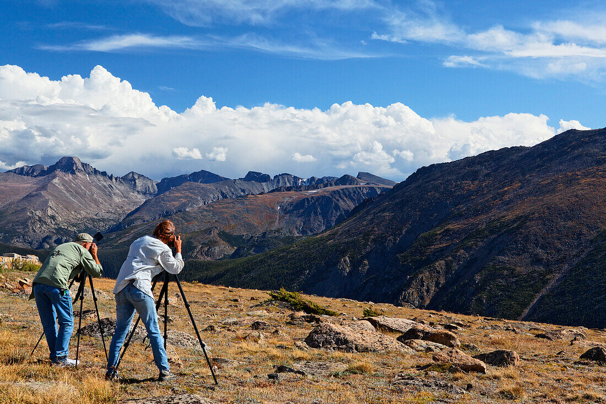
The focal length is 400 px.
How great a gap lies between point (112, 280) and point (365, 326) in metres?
34.5

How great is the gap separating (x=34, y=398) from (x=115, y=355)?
6.57 ft

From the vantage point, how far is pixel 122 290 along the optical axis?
27.6 ft

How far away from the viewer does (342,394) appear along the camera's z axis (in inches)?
354

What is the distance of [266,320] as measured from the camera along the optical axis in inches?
891

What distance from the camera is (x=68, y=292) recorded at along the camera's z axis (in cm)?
930

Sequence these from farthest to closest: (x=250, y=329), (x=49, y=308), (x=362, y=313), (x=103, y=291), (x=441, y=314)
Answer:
(x=441, y=314)
(x=362, y=313)
(x=103, y=291)
(x=250, y=329)
(x=49, y=308)

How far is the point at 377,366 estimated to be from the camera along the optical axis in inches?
505

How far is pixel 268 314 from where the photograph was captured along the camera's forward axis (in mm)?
25422

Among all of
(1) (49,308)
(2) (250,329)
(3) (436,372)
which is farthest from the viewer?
(2) (250,329)

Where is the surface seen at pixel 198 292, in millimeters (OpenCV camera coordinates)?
(-10092, 8787, 38438)

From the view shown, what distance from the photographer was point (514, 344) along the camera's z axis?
2220 centimetres

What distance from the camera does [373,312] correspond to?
1289 inches

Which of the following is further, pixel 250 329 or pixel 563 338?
pixel 563 338

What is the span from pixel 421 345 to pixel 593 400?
800cm

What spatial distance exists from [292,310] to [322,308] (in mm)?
2416

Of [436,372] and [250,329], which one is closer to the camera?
[436,372]

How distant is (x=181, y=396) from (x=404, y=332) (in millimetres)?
17112

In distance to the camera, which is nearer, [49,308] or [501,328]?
[49,308]

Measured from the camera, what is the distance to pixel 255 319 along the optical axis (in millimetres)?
22281

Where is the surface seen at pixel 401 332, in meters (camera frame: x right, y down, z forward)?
(5.51, 7.28, 22.17)

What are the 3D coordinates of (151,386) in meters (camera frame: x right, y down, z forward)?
(-3.14, 3.83, 8.26)

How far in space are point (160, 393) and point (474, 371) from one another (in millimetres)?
9517
